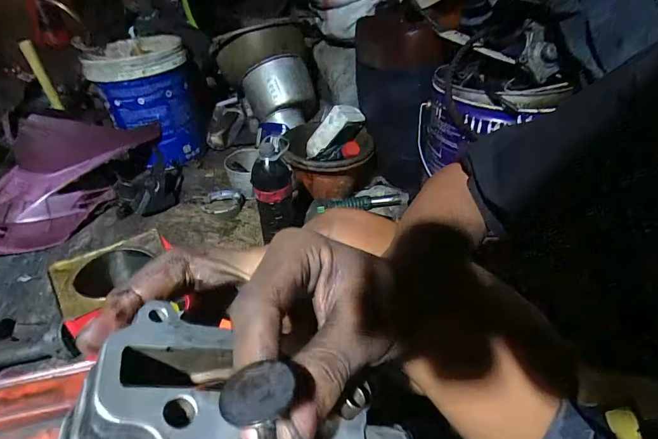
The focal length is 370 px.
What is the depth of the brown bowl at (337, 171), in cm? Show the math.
Edges: (282, 156), (373, 156)
Real size ≈ 26.0 cm
Size in the image = 373 − 282 = 91 px
Distance = focal length × real size / size in the image = 370 × 26.0 / 91 = 105.7 cm
